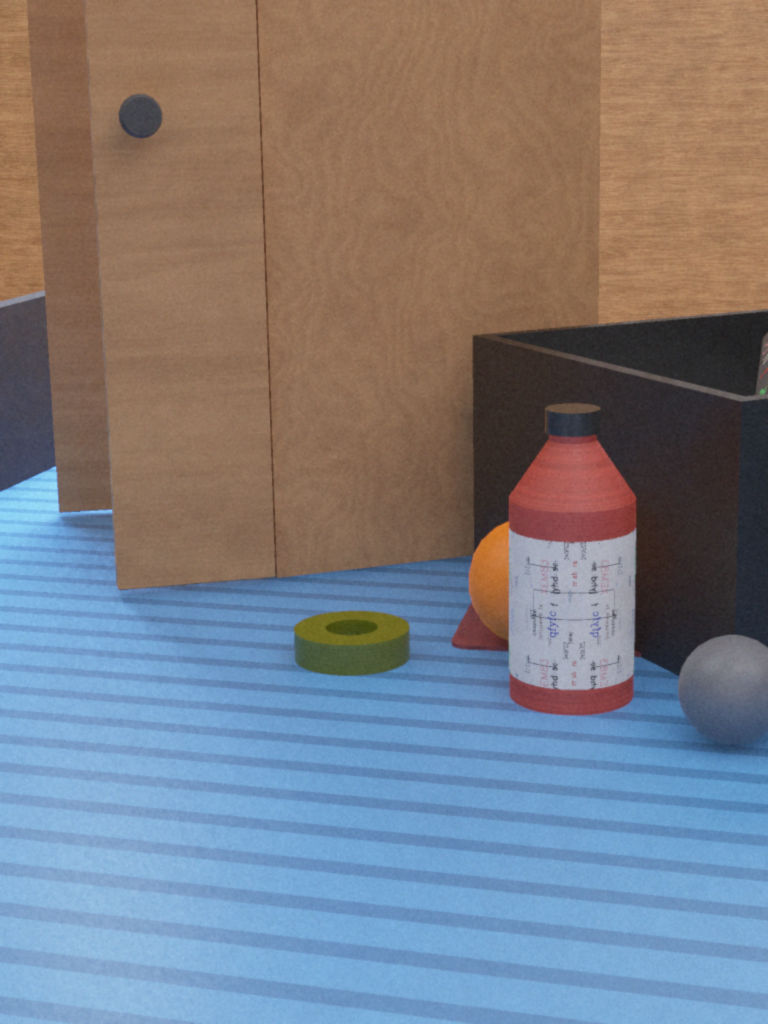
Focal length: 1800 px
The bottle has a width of 2.7in.
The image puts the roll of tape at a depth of 41.6in.
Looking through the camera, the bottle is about 38.1in away.
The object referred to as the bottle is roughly 6.7in long.
